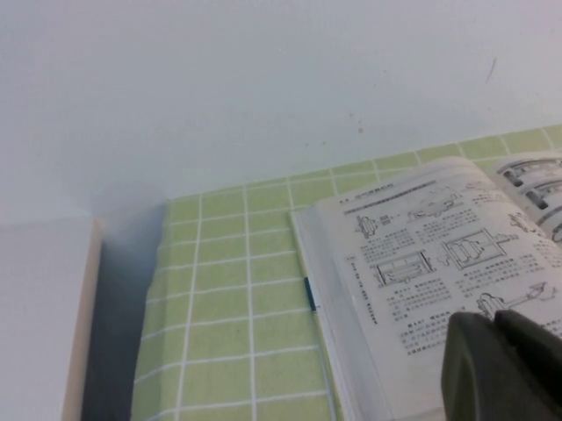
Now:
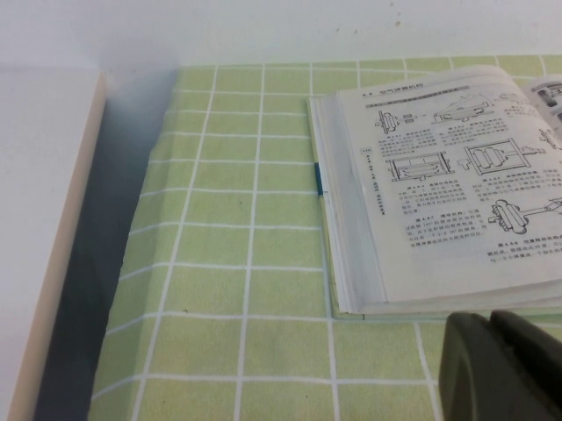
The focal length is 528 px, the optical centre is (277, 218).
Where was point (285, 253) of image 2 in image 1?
[288, 378]
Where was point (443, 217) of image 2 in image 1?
[432, 320]
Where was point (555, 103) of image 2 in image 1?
[521, 182]
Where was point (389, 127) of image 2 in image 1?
[368, 231]
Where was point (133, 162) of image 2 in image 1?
[133, 294]
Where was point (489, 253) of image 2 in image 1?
hidden
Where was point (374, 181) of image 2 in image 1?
[362, 289]
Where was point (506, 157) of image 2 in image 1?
[482, 248]
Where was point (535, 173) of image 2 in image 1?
[511, 260]
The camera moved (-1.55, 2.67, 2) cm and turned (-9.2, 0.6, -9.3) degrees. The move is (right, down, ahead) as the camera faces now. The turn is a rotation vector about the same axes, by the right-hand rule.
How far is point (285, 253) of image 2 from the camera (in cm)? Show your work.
Same point in image 1: (288, 378)
Lens distortion: small
With the camera's turn undone = (288, 378) rotated by (9.2, -0.6, 9.3) degrees = (264, 289)
Disparity in y = 289 - 253 = 36 px
Pixels from centre = 289 - 218 = 71 px
Depth = (focal length * move down - pixels from centre * move ahead) / disparity = (528 * 2.67 - 71 * 2) / 36 = (1409.76 - 142) / 36 = 1267.76 / 36 = 35.2 cm
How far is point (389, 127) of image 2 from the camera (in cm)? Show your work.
Same point in image 1: (368, 231)
Lens distortion: small
With the camera's turn undone = (368, 231) rotated by (9.2, -0.6, 9.3) degrees = (367, 160)
Disparity in y = 160 - 127 = 33 px
Pixels from centre = 160 - 218 = -58 px
Depth = (focal length * move down - pixels from centre * move ahead) / disparity = (528 * 2.67 - (-58) * 2) / 33 = (1409.76 - (-116)) / 33 = 1525.76 / 33 = 46.2 cm
